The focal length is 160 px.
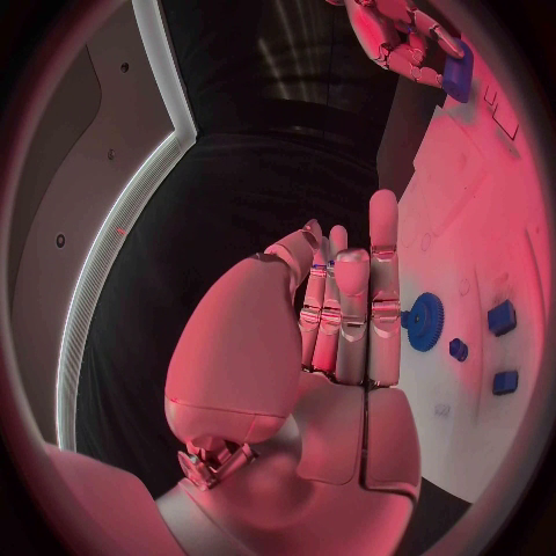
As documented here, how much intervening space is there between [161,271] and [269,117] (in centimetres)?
117.0

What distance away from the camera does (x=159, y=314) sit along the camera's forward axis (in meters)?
0.651

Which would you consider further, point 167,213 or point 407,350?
point 167,213

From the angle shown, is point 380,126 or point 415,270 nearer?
point 415,270

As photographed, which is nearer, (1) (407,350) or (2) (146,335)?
(1) (407,350)

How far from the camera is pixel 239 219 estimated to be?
796 millimetres

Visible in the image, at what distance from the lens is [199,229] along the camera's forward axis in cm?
80.4

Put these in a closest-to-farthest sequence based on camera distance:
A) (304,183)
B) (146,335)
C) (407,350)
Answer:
(407,350), (146,335), (304,183)

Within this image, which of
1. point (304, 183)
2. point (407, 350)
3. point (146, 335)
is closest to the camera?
point (407, 350)

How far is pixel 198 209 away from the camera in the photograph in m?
0.866

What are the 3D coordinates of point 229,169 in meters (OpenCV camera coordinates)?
(-0.347, -0.607, 0.965)

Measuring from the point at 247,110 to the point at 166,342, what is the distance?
4.635 ft

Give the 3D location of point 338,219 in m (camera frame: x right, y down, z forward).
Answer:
(0.301, -0.237, 0.737)

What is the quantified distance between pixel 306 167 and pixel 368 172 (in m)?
0.430

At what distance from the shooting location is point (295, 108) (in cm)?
86.3

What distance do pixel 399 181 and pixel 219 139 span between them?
1476 mm

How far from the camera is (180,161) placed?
1.146m

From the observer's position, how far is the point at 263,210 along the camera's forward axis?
31.47 inches

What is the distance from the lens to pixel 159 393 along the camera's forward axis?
0.522 meters

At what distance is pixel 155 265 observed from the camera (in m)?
0.750

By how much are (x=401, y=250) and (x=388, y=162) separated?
27.6 cm

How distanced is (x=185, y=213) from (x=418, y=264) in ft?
3.644

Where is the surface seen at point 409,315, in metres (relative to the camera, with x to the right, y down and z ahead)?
(0.181, 0.042, 0.170)
